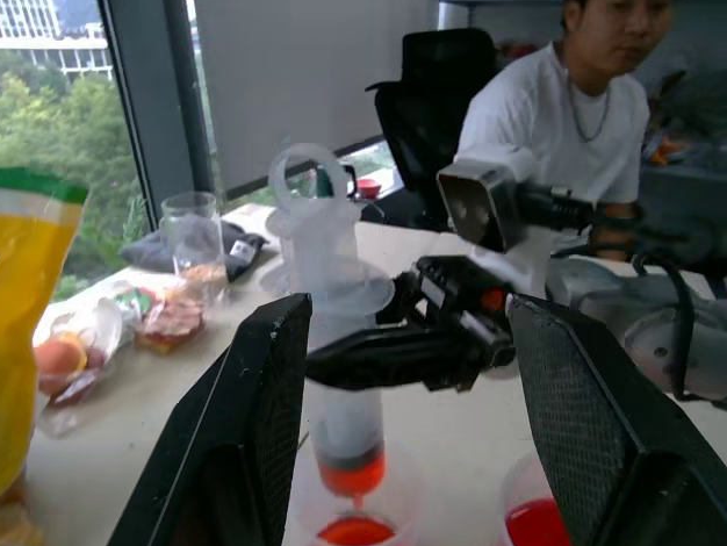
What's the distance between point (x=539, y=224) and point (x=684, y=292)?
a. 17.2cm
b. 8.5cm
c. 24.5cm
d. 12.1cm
b
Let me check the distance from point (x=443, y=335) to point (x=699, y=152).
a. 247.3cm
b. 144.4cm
b
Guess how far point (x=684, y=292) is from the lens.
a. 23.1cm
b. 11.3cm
a
